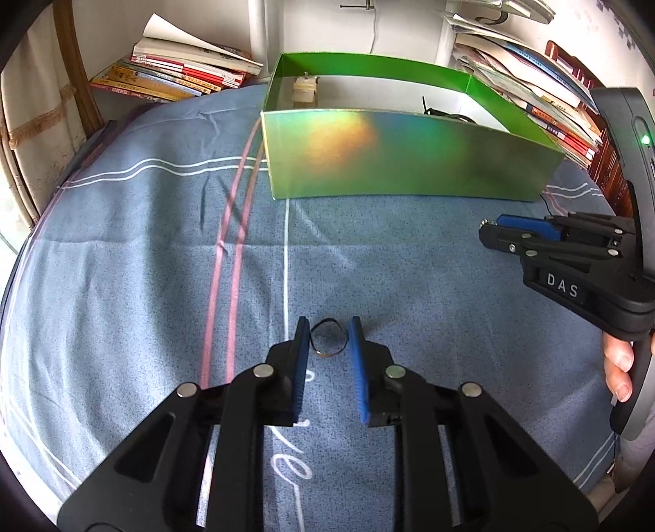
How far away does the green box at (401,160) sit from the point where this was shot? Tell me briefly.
About 16.0cm.
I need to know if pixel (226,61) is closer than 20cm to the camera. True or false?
False
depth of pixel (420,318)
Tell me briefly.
The camera is 13.8cm from pixel (420,318).
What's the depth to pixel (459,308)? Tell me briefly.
Roughly 14.1cm.
